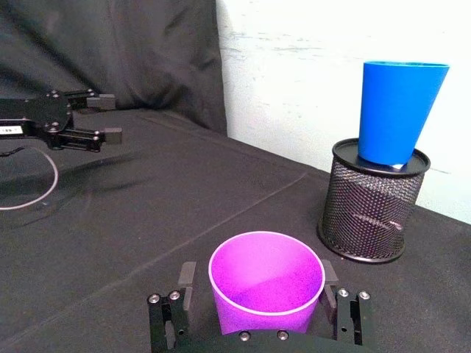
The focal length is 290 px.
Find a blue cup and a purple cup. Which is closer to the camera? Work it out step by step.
Blue cup: pixel (399, 90), depth ≈ 22.0 cm
Purple cup: pixel (267, 277), depth ≈ 17.0 cm
Compare the depths: 17.0 < 22.0
Answer: purple cup
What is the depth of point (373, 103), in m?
0.237
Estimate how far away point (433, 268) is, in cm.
27.3
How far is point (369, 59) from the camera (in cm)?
61.1
